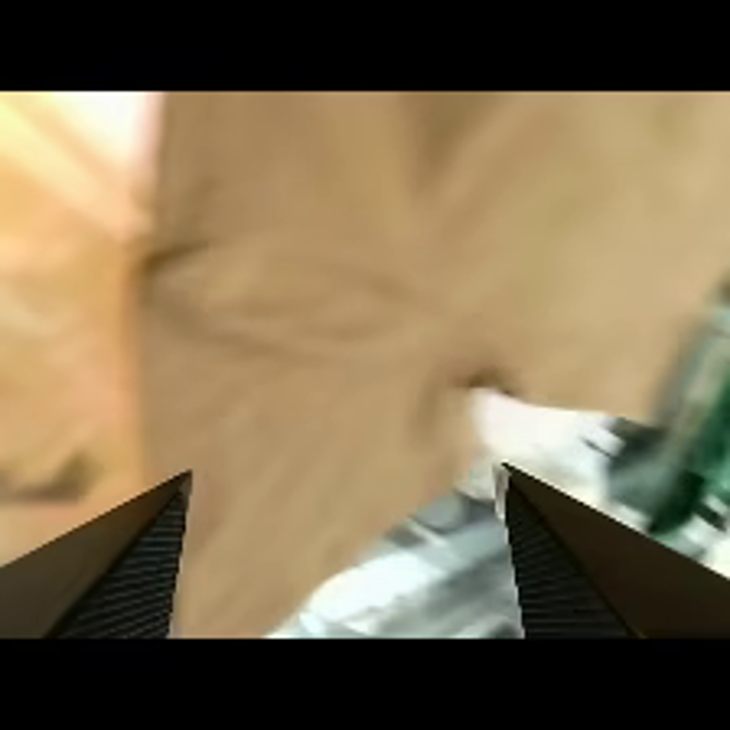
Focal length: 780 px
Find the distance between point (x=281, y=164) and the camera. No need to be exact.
11in, roughly.
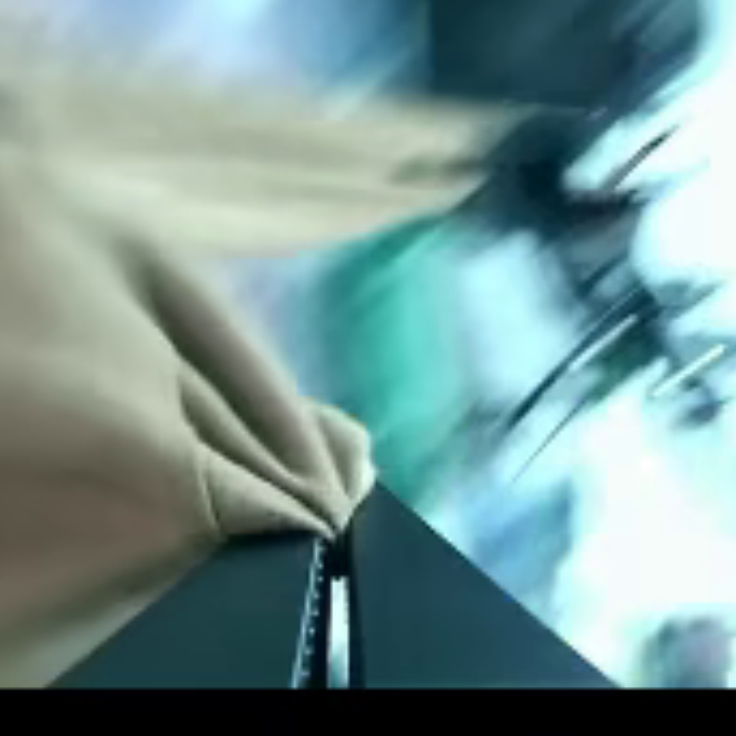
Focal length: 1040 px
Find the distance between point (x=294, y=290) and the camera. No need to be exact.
36in, roughly.
